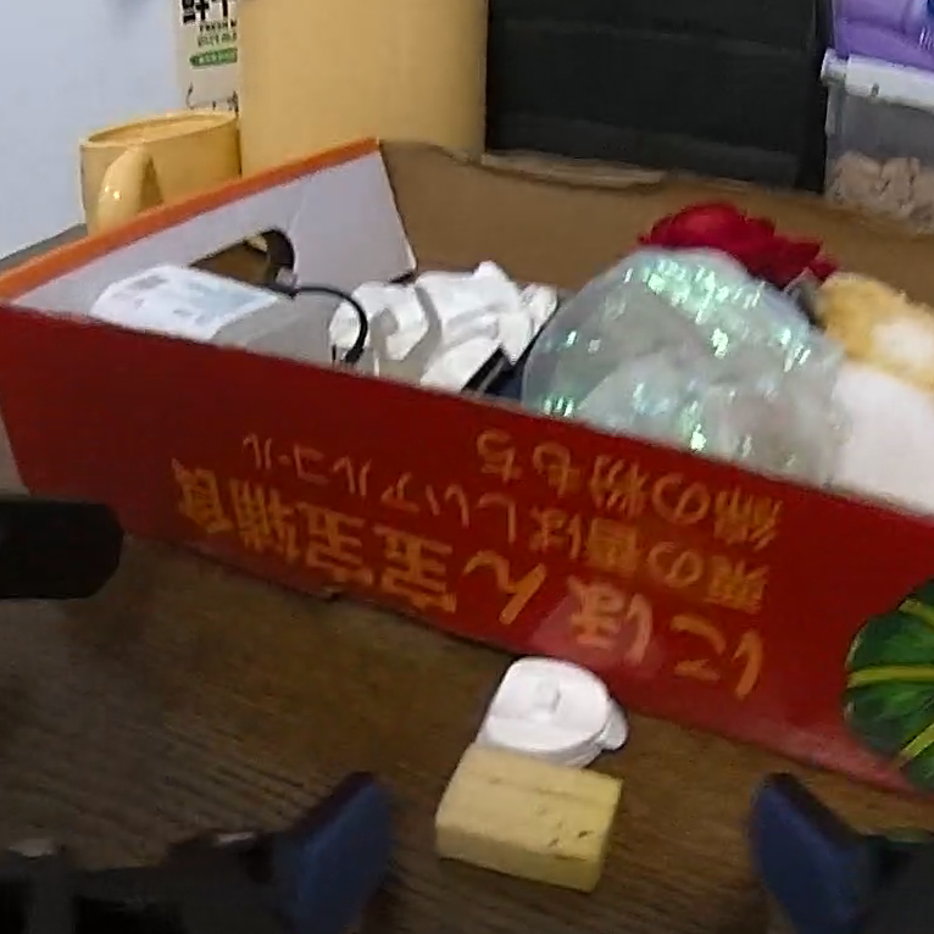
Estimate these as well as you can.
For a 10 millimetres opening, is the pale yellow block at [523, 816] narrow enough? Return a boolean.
false
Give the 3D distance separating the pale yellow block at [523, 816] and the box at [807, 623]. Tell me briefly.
I'd say 64 millimetres.
